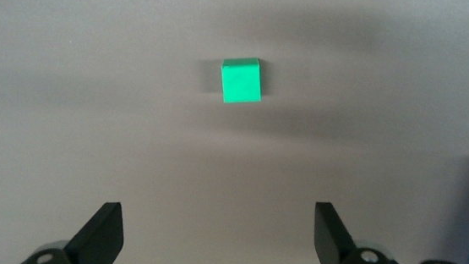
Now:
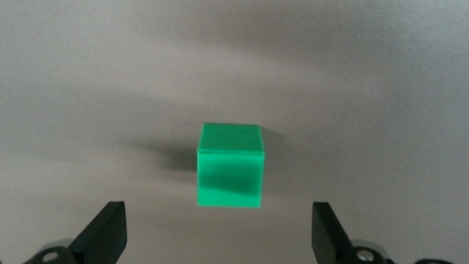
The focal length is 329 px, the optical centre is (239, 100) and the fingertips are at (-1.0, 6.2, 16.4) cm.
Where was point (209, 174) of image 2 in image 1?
[229, 80]
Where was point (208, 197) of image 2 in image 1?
[232, 97]
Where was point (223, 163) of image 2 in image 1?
[236, 73]
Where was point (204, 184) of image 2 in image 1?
[226, 87]
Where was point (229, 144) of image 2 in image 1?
[240, 64]
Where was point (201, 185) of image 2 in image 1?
[225, 88]
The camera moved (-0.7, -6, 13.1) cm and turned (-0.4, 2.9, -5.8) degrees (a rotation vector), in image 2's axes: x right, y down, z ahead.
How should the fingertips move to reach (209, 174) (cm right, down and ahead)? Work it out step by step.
Match in image 1: (229, 80)
Lens distortion: small
Corrected for the turn = (229, 80) rotated by (0.4, -2.9, 5.8) degrees = (215, 76)
Parallax in y = 76 − 174 = -98 px
Pixels from centre = 76 − 100 = -24 px
Depth = (focal length × move down − pixels from centre × move ahead) ÷ parallax = (329 × (-6) − (-24) × 13.1) ÷ (-98) = (-1974 − (-314.4)) ÷ (-98) = -1659.6 ÷ (-98) = 16.9 cm
Right of the camera = (x − centre x) × depth ÷ focal length = (209 − 239) × 16.9 ÷ 329 = -1.5 cm
Down from the camera = (y − centre y) × depth ÷ focal length = (174 − 100) × 16.9 ÷ 329 = 3.8 cm
From the fingertips = (right, down, depth) − fingertips = (-1.5, 3.8, 16.9) − (-1.0, 6.2, 16.4) = (-0.5, -2.4, 0.5) cm
Between the fingers? no
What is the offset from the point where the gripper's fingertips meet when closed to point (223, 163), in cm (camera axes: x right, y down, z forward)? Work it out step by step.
Match in image 1: (236, 73)
Lens distortion: small
Corrected for the turn = (236, 73) rotated by (0.4, -2.9, 5.8) degrees = (222, 70)
Parallax in y = 70 − 163 = -93 px
Pixels from centre = 70 − 100 = -30 px
Depth = (focal length × move down − pixels from centre × move ahead) ÷ parallax = (329 × (-6) − (-30) × 13.1) ÷ (-93) = (-1974 − (-393)) ÷ (-93) = -1581 ÷ (-93) = 17.0 cm
Right of the camera = (x − centre x) × depth ÷ focal length = (223 − 239) × 17.0 ÷ 329 = -0.8 cm
Down from the camera = (y − centre y) × depth ÷ focal length = (163 − 100) × 17.0 ÷ 329 = 3.3 cm
From the fingertips = (right, down, depth) − fingertips = (-0.8, 3.3, 17.0) − (-1.0, 6.2, 16.4) = (0.2, -2.9, 0.6) cm
Between the fingers? no
